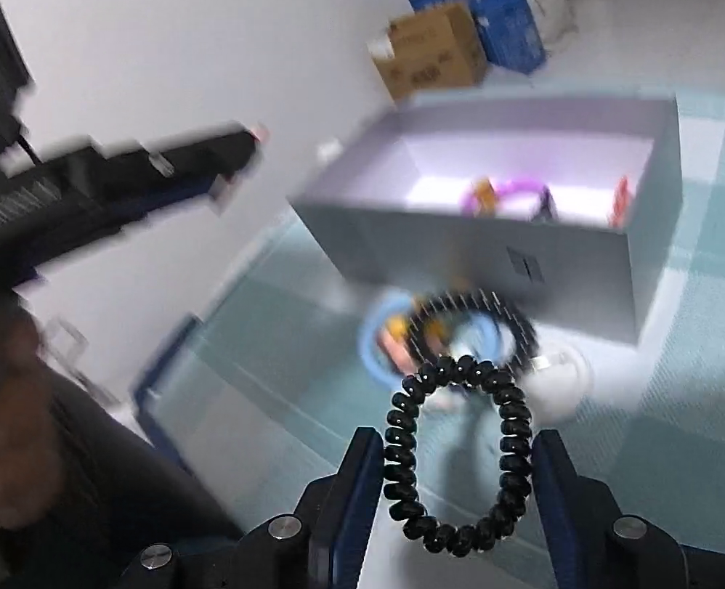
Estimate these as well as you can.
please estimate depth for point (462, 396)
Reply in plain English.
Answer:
Estimated at 7.1 inches.
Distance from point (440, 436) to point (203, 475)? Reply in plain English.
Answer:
~5.6 inches
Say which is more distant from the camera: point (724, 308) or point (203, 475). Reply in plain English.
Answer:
Point (203, 475) is further.
